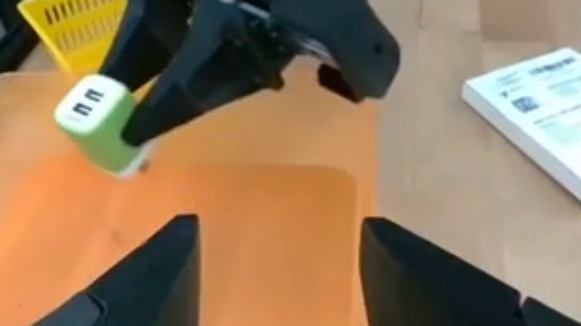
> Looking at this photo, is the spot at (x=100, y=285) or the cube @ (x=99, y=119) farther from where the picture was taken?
cube @ (x=99, y=119)
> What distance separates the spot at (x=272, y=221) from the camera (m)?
0.366
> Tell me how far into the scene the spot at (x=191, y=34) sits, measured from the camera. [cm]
27.6
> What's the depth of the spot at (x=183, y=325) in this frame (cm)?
8.4
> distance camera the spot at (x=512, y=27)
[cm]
50.3
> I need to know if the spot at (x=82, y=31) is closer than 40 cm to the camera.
No.
